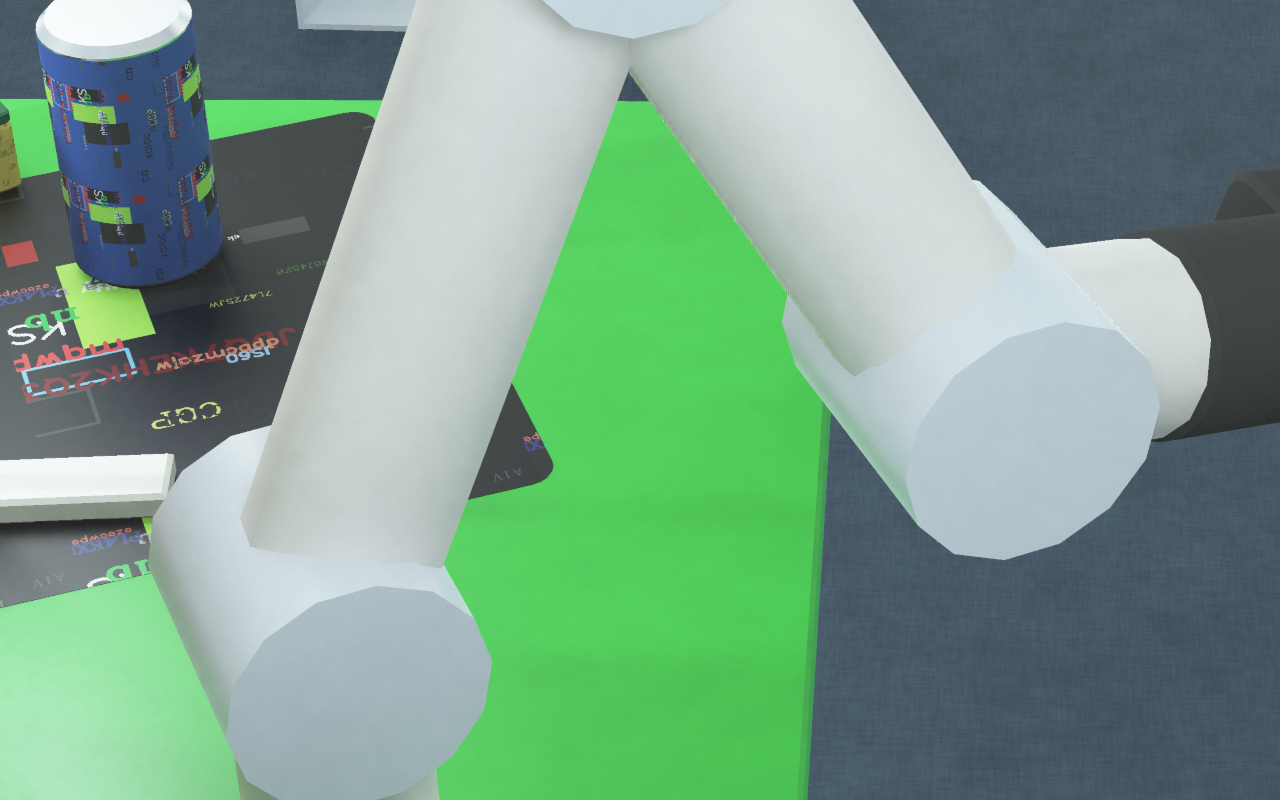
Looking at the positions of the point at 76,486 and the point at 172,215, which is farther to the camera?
the point at 172,215

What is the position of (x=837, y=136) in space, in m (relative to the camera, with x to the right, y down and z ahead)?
(0.056, -0.074, 0.961)

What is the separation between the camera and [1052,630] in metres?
2.617

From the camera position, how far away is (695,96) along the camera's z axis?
954 millimetres

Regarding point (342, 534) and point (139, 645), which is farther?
point (139, 645)

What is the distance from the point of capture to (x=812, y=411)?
1.397m

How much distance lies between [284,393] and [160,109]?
45.5 centimetres

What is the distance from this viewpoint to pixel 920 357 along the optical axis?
3.254ft

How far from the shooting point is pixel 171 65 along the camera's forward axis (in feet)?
4.708

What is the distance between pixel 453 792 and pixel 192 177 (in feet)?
1.204

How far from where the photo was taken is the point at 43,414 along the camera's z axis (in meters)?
1.419

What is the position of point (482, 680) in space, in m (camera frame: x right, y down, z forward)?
(-0.048, 0.085, 1.033)

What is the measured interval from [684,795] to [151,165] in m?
0.407

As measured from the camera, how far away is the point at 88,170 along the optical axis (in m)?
1.456

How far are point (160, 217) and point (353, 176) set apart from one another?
0.395 ft

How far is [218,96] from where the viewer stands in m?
3.328

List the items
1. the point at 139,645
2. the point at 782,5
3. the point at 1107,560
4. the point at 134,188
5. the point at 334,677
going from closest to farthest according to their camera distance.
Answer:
the point at 782,5
the point at 334,677
the point at 139,645
the point at 134,188
the point at 1107,560

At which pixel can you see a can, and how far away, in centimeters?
[131,138], 144.3 centimeters
